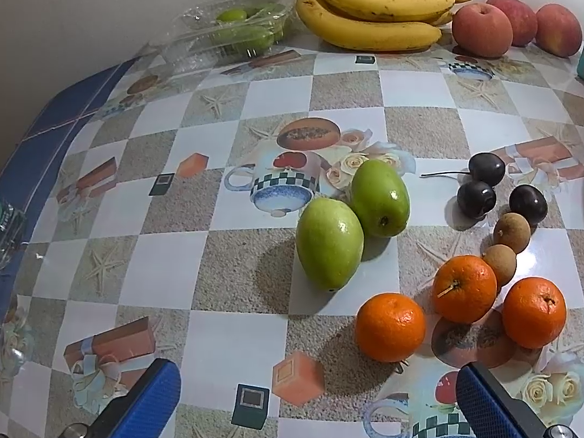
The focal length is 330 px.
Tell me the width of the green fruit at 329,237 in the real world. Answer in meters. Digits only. 0.038
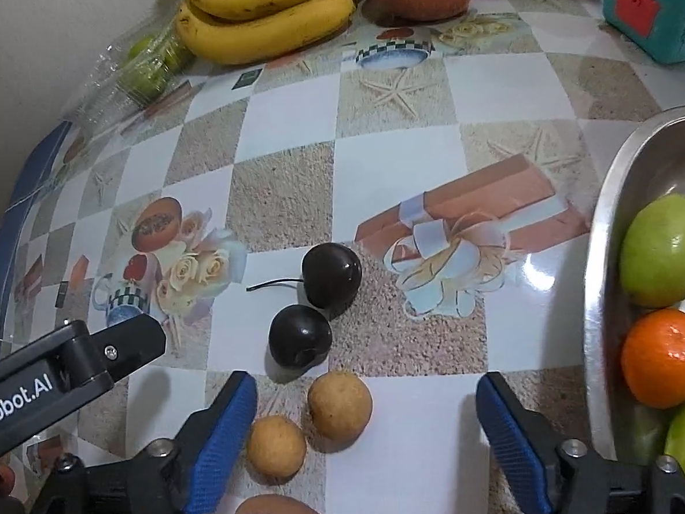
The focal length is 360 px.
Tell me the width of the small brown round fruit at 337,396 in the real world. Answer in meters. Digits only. 0.023
